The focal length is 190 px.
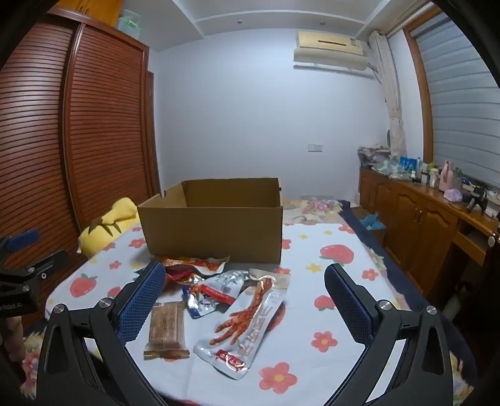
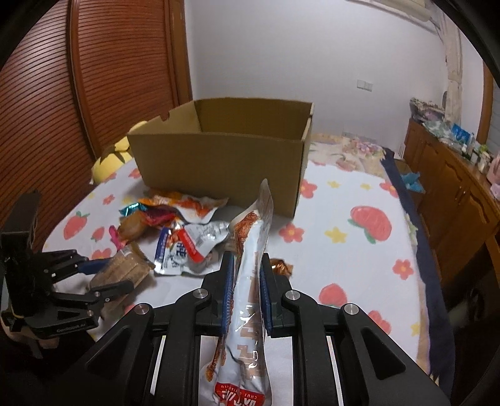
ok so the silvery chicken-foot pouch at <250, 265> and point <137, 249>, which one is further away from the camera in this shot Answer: Point <137, 249>.
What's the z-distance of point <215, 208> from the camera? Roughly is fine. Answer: 26 cm.
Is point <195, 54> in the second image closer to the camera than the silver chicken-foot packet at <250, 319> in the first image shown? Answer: No.
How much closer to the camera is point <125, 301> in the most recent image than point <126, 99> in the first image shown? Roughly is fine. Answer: 78 cm.
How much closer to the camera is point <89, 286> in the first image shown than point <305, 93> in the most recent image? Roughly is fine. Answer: 139 cm.
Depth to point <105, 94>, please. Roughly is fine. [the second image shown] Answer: 64 cm.
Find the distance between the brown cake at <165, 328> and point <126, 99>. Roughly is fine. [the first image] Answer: 135 cm.
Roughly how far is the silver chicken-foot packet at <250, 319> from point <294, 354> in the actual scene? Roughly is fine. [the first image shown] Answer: 8 cm.
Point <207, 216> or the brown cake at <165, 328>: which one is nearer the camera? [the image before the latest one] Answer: The brown cake at <165, 328>.
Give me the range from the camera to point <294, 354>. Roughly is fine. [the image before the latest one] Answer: 18 cm.
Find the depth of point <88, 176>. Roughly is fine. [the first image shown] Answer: 75 cm.
